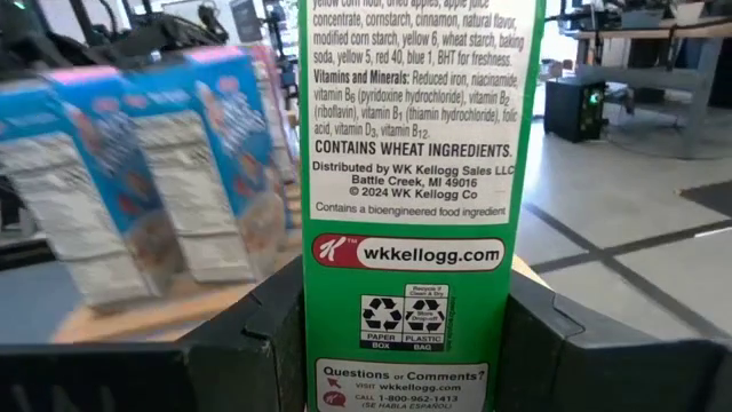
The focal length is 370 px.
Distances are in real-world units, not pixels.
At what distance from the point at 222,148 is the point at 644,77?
140.99 inches

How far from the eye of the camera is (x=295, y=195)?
330 mm

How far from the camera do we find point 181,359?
0.034m

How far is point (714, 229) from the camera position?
5.984 feet

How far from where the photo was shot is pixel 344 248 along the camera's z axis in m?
0.070

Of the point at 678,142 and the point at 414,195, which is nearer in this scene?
the point at 414,195

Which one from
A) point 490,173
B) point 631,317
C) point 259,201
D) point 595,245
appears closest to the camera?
point 490,173

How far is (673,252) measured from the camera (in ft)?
5.634

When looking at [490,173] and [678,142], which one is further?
[678,142]

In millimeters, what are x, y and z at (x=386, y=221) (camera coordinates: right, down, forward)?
(4, 3, 68)

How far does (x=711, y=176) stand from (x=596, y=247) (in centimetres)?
119.7

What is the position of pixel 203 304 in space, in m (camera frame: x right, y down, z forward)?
(-0.088, 0.056, 0.204)

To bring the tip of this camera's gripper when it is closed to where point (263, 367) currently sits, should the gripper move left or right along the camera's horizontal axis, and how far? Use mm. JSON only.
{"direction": "left", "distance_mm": 25}

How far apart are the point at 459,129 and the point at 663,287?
193.3cm

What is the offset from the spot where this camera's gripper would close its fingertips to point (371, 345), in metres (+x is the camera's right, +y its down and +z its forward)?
(-0.009, 0.010, -0.035)

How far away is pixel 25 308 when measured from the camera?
54.2cm

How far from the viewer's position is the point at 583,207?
7.293ft

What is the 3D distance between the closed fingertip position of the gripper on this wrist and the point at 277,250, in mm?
152

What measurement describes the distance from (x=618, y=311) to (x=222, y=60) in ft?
5.625

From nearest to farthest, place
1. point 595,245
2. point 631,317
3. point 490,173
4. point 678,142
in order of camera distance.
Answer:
point 490,173 → point 631,317 → point 595,245 → point 678,142

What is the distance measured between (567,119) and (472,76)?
3762mm

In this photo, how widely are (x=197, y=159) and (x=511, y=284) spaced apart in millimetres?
157

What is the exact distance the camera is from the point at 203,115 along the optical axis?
0.570 ft

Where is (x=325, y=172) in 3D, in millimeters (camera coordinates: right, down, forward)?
(-7, -6, 67)

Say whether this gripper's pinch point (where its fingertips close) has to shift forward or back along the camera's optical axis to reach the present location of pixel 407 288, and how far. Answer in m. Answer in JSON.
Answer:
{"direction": "back", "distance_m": 0.038}

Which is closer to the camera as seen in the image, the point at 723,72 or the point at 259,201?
the point at 259,201

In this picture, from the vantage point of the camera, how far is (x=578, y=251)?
1.840m
